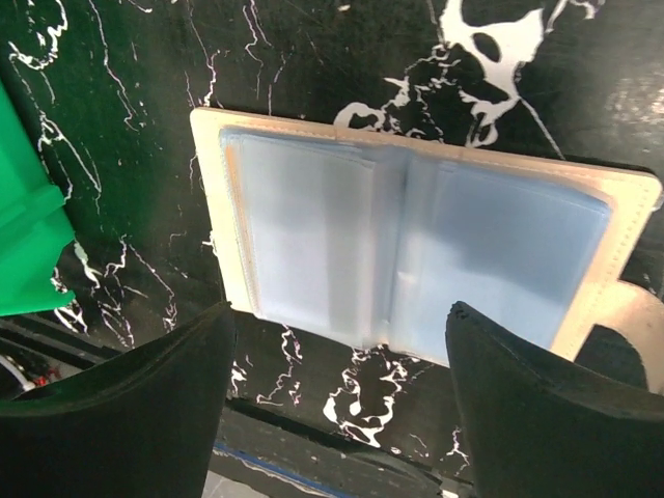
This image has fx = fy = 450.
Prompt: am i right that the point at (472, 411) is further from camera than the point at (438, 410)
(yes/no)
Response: No.

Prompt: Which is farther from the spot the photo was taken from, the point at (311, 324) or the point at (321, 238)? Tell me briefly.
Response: My answer is the point at (311, 324).

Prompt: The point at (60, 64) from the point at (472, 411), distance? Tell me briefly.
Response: I'd say 20.0 centimetres.

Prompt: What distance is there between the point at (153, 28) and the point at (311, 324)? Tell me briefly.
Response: I get 13.3 centimetres.

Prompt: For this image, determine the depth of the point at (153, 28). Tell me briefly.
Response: About 16.0 centimetres from the camera.

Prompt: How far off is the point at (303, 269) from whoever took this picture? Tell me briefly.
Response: It's 18.8 centimetres away.

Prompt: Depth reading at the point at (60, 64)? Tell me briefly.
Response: About 18.4 centimetres.

